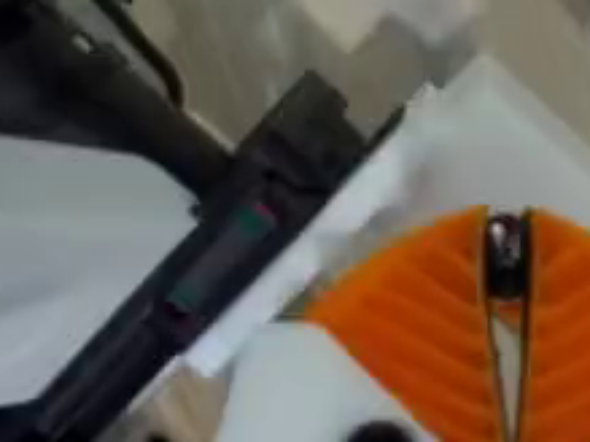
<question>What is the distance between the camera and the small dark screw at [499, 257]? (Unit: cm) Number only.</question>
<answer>16.5</answer>
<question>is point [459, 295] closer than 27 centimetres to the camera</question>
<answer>Yes.</answer>
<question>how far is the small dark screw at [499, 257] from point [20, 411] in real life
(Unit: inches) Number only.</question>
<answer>4.6</answer>
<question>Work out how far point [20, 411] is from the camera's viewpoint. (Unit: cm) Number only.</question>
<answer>22.8</answer>
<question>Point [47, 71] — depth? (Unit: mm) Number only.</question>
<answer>216</answer>
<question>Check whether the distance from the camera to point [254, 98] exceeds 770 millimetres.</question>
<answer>No.</answer>
